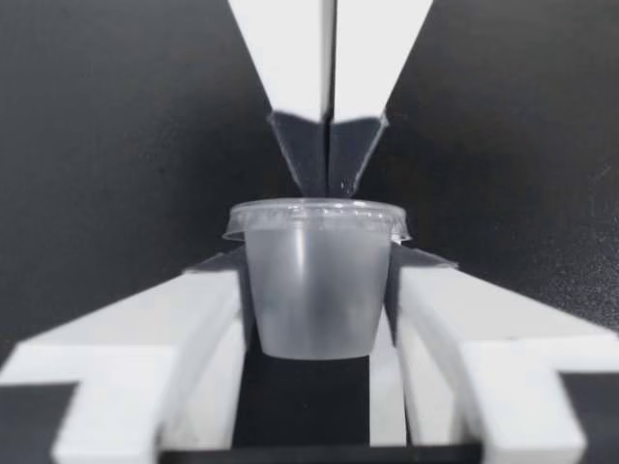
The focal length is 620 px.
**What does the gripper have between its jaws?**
It has a small, translucent plastic cup between its jaws.

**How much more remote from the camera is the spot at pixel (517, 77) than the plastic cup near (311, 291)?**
The depth of the spot at pixel (517, 77) exceeds that of the plastic cup near (311, 291) by 75 mm.

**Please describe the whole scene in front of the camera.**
A small, cloudy plastic cup with a clear rim sits between the white and dark jaws of a gripper. The background is a plain dark surface. The parts of the gripper closest to the camera look blurry.

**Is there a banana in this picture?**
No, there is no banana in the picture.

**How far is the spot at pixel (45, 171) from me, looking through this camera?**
From the look of it, the spot at pixel (45, 171) is 173 mm from the camera.

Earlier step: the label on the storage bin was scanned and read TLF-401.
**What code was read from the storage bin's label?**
TLF-401

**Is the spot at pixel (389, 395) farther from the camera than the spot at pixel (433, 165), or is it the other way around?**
When the spot at pixel (389, 395) and the spot at pixel (433, 165) are compared by camera distance, the farther is the spot at pixel (433, 165).

